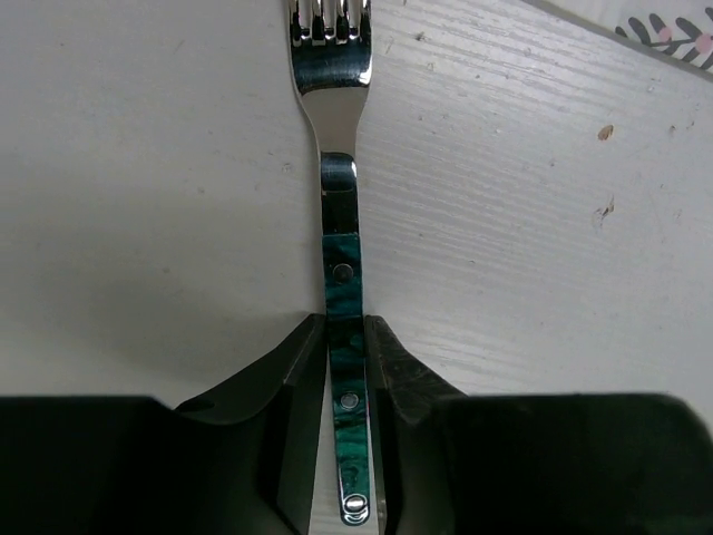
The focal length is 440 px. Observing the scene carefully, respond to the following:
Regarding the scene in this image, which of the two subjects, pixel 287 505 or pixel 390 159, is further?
pixel 390 159

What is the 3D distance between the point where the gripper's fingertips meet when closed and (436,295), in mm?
34

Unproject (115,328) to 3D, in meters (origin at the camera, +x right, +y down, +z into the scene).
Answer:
(-0.080, 0.018, 0.142)

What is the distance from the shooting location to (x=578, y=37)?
0.136 meters

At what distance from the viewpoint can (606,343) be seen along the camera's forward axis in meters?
0.169

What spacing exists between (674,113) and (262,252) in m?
0.147

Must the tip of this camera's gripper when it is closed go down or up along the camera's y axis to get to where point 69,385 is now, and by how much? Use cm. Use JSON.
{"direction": "down", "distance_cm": 2.1}

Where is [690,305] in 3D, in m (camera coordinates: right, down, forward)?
(0.130, 0.013, 0.170)

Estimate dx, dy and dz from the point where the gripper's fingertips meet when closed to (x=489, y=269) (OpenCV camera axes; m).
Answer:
(0.052, -0.018, 0.004)

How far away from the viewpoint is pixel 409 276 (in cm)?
15.1

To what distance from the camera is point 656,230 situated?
0.159m

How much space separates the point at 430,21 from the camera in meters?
0.130

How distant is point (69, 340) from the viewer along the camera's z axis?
0.463 ft

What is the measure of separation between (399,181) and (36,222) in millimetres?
112

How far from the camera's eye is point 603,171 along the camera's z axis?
0.491 feet

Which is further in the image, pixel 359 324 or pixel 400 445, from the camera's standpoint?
pixel 359 324

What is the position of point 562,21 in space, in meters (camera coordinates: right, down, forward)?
(0.063, -0.078, 0.134)

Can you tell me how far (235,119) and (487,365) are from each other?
0.401 ft

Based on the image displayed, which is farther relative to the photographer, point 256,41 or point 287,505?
point 256,41

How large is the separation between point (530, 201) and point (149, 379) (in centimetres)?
14.4

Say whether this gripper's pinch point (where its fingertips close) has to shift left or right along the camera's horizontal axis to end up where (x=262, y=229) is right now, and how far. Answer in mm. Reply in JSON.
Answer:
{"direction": "left", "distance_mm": 25}

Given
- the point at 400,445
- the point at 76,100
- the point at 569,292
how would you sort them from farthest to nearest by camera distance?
the point at 569,292, the point at 76,100, the point at 400,445

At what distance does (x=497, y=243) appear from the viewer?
0.498 ft

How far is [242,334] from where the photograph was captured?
0.148m

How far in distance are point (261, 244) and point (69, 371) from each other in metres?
0.077

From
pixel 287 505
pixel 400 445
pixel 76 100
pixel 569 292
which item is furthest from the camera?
pixel 569 292

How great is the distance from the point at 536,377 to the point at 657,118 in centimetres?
10.1
